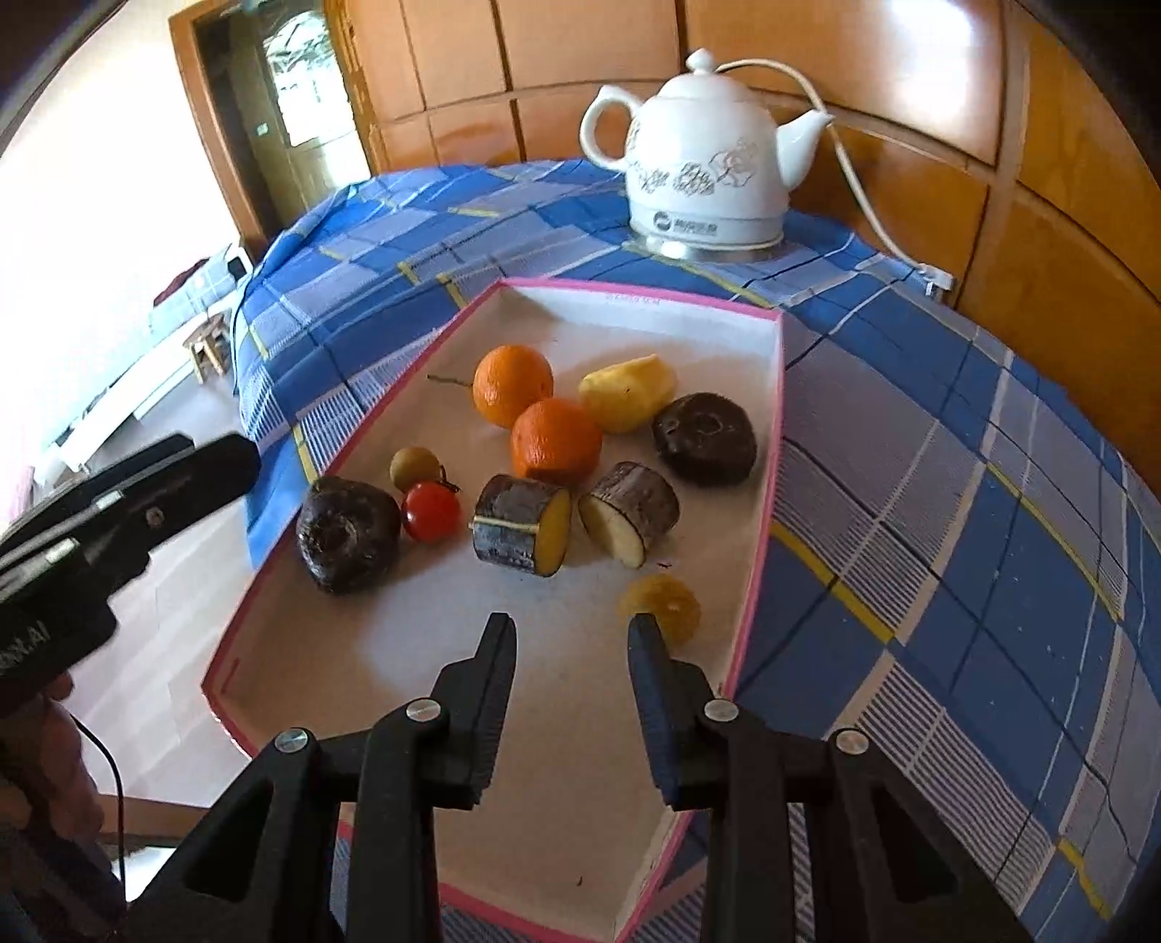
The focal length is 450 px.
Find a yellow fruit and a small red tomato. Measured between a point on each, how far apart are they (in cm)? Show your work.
Yellow fruit: pixel (626, 394), depth ~ 19.2 cm
Small red tomato: pixel (429, 505), depth ~ 18.0 cm
Offset across the image ~ 9.7 cm
Depth offset = 19.2 - 18.0 = 1.2 cm
Total distance = sqrt(offset across the image**2 + depth offset**2) = sqrt(9.7**2 + 1.2**2) = 9.8 cm
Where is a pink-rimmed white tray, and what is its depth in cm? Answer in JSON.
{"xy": [566, 849], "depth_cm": 11.7}
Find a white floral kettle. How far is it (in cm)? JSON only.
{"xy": [707, 165], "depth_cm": 25.9}
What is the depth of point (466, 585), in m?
0.179
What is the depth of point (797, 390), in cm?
22.6
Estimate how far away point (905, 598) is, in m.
0.154
